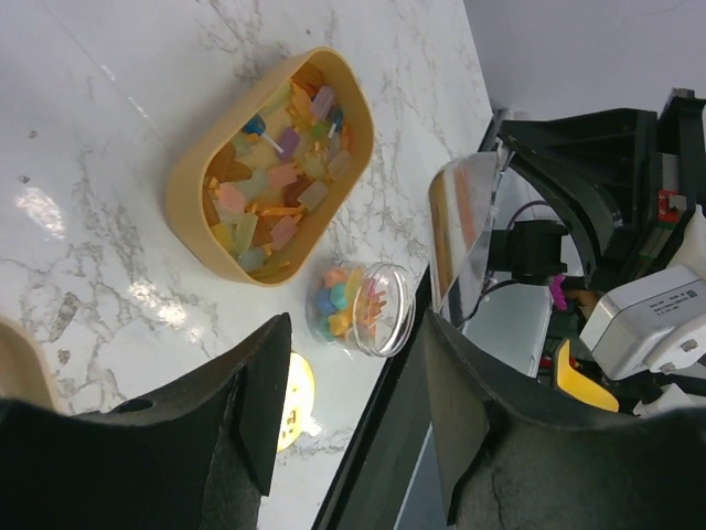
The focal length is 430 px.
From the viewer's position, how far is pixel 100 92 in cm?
23.6

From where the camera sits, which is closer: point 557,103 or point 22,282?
point 22,282

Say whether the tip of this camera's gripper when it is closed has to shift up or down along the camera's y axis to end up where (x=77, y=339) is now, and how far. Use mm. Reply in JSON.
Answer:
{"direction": "down", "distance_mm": 21}

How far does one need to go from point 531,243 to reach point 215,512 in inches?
22.53

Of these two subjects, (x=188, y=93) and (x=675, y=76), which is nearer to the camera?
(x=188, y=93)

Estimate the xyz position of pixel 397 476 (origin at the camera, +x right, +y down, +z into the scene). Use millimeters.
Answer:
(46, 253, 520)

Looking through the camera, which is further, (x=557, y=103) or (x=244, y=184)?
(x=557, y=103)

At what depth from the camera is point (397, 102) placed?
0.48m

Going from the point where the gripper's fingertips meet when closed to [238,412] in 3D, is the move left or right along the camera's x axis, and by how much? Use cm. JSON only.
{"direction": "left", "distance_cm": 2.2}

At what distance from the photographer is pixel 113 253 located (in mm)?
246

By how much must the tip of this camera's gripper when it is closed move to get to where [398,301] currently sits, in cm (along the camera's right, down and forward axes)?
(4.0, 1.5, 26.7)

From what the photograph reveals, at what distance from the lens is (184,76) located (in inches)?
10.86

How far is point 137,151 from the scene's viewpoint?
0.833 ft

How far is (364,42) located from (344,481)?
445 millimetres

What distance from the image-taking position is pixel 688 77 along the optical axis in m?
0.63

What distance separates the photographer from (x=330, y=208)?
13.51 inches

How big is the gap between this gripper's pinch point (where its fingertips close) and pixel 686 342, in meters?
0.13

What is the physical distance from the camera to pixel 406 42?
1.619 feet

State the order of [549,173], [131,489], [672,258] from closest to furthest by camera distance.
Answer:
[131,489] → [672,258] → [549,173]

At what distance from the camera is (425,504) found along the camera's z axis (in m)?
0.59

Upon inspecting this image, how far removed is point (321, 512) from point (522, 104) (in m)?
0.72

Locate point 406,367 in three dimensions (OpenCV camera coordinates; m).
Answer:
(0.058, 0.123, 0.528)

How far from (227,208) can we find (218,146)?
0.04m

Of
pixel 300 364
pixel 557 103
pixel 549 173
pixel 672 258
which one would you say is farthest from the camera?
pixel 557 103

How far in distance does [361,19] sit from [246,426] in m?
0.43

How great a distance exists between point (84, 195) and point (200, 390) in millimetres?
201

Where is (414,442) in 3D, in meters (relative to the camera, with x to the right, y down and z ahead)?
(0.070, 0.224, 0.550)
